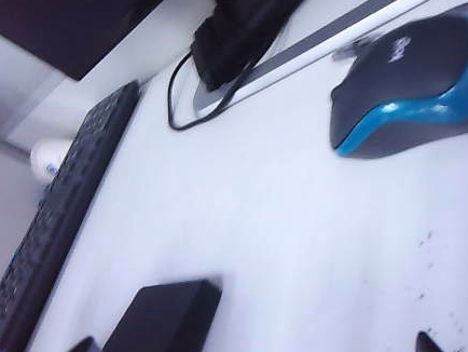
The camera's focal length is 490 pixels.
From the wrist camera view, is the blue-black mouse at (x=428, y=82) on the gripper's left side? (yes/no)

No

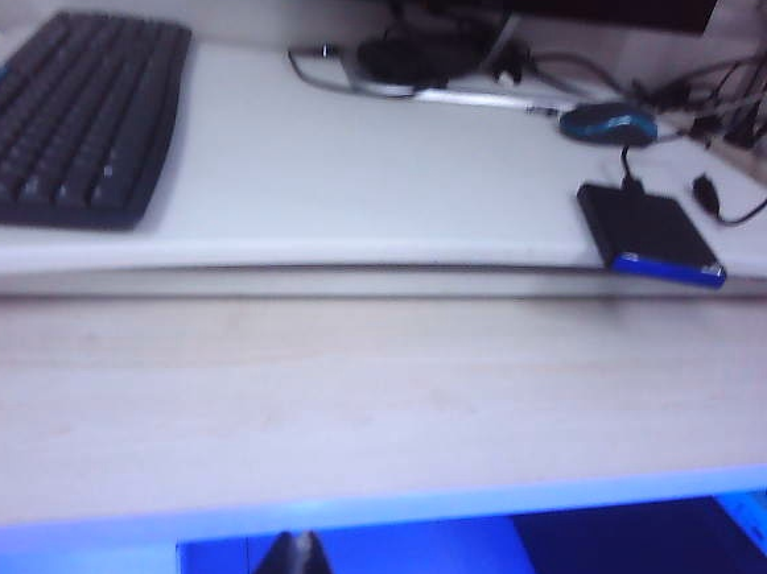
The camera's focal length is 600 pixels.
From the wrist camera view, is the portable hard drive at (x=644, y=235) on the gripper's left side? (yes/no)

No

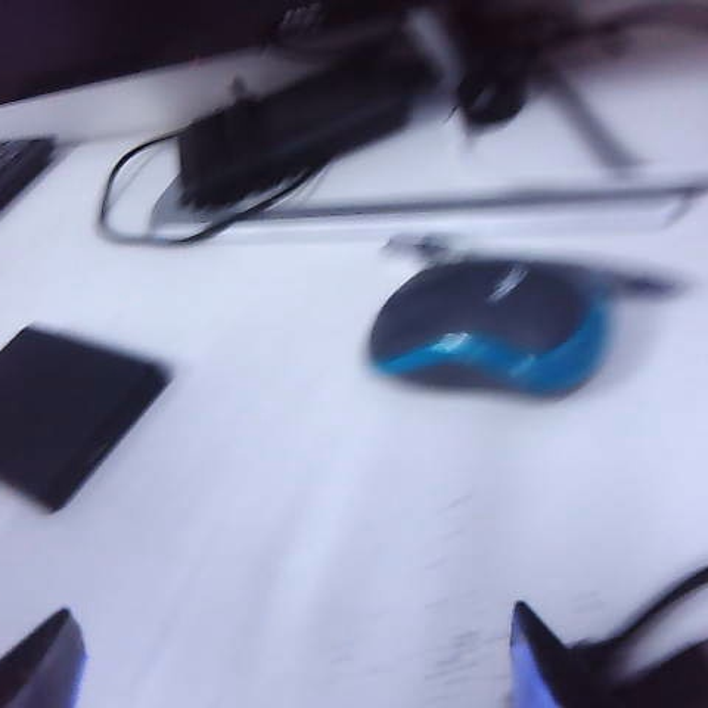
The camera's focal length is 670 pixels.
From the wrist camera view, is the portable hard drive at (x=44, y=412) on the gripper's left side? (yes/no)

Yes

